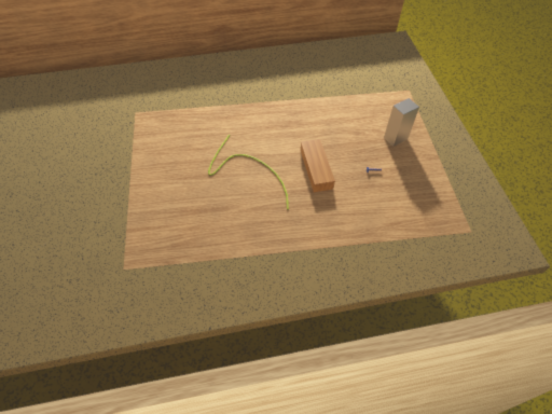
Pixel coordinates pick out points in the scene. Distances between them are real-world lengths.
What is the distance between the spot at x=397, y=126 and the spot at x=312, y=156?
20 cm.
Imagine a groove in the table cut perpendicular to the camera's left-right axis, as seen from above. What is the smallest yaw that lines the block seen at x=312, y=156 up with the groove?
12°.
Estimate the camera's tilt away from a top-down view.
35°.
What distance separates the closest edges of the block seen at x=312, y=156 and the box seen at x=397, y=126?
16 cm.
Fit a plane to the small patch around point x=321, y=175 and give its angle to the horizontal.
0°.
